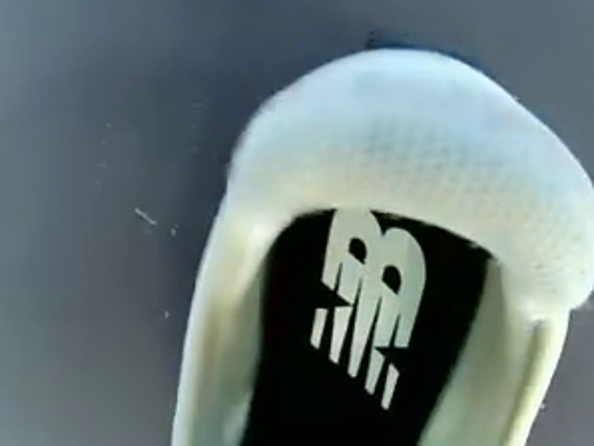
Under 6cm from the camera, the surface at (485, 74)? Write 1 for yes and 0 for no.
0
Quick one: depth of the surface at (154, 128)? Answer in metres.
0.163m
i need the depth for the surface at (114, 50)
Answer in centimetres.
16.2cm
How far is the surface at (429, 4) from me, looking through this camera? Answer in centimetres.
14.4cm
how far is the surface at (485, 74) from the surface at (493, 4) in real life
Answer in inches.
1.3in
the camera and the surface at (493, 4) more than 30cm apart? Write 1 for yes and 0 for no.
0
